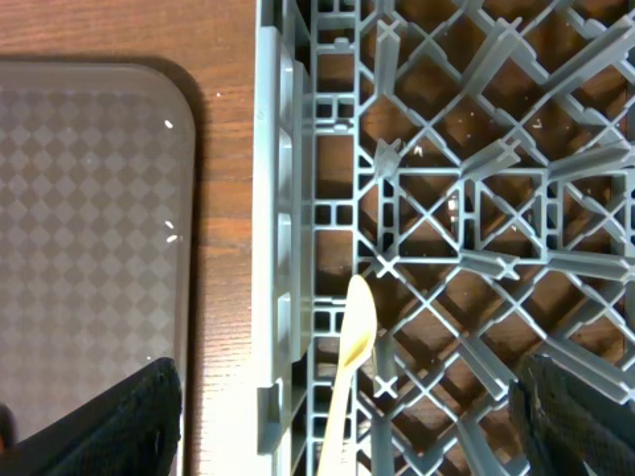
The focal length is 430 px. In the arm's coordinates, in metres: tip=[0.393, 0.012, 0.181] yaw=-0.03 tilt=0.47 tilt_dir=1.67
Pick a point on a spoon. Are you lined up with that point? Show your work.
Spoon: pixel (360, 310)
Going straight down, the gripper lands at: (358, 306)
Offset right in the image ≈ 0.001 m
Offset up in the image ≈ -0.002 m
Image right, in the arm's axes = (cos(yaw), sin(yaw)) = (cos(-0.03), sin(-0.03)) = (1.000, -0.030)
Image up, in the arm's axes = (-sin(yaw), cos(yaw)) = (0.030, 1.000)
Move = offset right × image right + offset up × image up = 0.001 × (1.000, -0.030) + (-0.002) × (0.030, 1.000) = (0.001, -0.002) m
Target = tip + move = (0.393, 0.012) + (0.001, -0.002) = (0.394, 0.010) m
Distance to move = √(0.001² + (-0.002)²) = 0.002 m
Lined up (within 0.02 m)? 0.002 < 0.02, so yes
